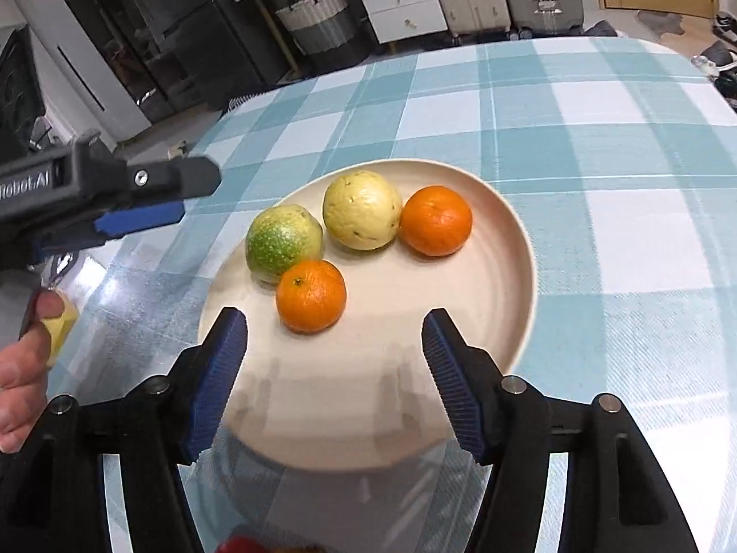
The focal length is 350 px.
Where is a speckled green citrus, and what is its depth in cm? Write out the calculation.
Pixel: (284, 235)
Edge pixels: (246, 259), (318, 221)
Size in the image = sqrt((318 - 246)**2 + (259 - 221)**2) = 81 px
Actual size ~ 5.3 cm
Distance = focal length * actual size / size in the image = 350 * 5.3 / 81 = 22.9 cm
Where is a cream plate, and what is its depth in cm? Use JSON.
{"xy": [347, 398], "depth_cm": 17.3}
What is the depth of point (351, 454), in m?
0.139
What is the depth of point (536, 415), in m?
0.061
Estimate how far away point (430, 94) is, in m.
0.342
